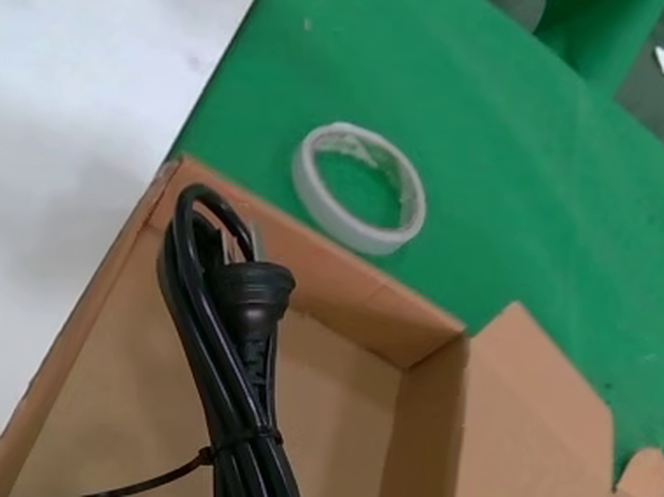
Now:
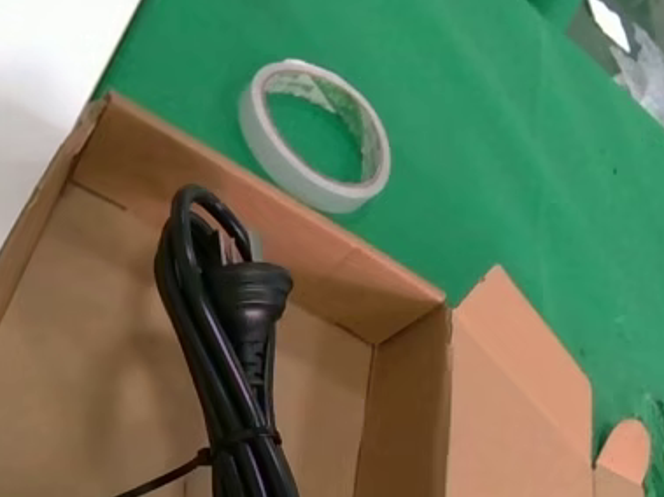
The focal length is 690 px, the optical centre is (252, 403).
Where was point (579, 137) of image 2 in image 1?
[614, 188]
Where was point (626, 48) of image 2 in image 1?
out of view
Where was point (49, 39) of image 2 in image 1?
[135, 110]
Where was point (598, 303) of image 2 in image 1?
[626, 341]
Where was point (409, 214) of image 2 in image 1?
[442, 256]
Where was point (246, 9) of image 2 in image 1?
[301, 80]
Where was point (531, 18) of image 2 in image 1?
[571, 80]
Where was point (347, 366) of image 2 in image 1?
[378, 387]
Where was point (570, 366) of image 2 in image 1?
[589, 396]
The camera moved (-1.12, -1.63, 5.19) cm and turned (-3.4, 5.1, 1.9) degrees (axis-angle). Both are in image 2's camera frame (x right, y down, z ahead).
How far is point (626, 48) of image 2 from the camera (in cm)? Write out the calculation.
Same point in image 1: out of view, so can't triangulate
Estimated depth ≈ 254.1 cm
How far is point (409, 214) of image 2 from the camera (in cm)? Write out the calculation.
Same point in image 1: (442, 256)
Lens distortion: small
Corrected for the turn = (442, 256) rotated by (3.4, -5.1, -1.9) degrees = (374, 211)
Shift in x = 374 - 409 = -35 px
Pixels from centre = 374 - 252 = 122 px
Depth = (focal length * move right - pixels from centre * move ahead) / shift = (690 * (-1.12) - 122 * 5.19) / (-35) = (-772.8 - 633.18) / (-35) = -1405.98 / (-35) = 40.2 cm
